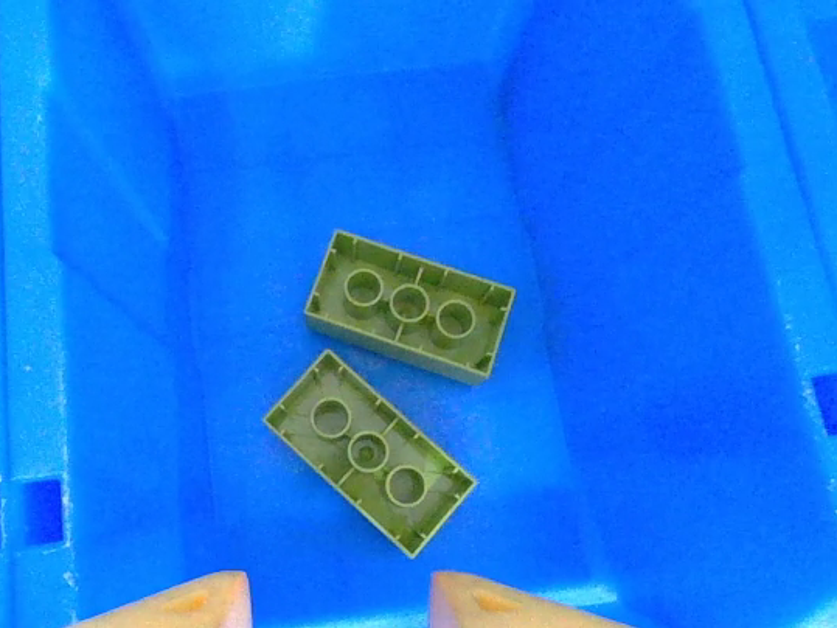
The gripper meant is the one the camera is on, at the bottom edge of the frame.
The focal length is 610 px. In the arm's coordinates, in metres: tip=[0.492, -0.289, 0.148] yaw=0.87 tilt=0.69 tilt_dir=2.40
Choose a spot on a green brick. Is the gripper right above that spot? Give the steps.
Green brick: at (337, 423)
Spot straight below the gripper: (326, 560)
Error right in the image ≈ 0.003 m
Error up in the image ≈ 0.044 m
Image right, in the arm's axes = (cos(yaw), sin(yaw)) = (cos(0.87), sin(0.87)) = (0.645, 0.764)
Image up, in the arm's axes = (-sin(yaw), cos(yaw)) = (-0.764, 0.645)
Move = error right × image right + error up × image up = 0.003 × (0.645, 0.764) + 0.044 × (-0.764, 0.645) = (-0.032, 0.031) m
New position = tip + move = (0.492, -0.289) + (-0.032, 0.031) = (0.460, -0.258) m
Length of the move = √((-0.032)² + 0.031²) = 0.045 m
Lined up (within 0.02 m)? 0.045 ≥ 0.02, so no
